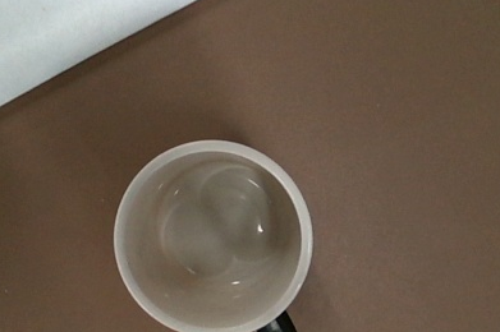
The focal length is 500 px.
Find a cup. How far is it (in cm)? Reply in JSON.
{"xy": [212, 225], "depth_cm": 32.3}
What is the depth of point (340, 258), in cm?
32.1
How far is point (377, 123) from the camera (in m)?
0.312
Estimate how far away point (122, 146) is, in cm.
32.1
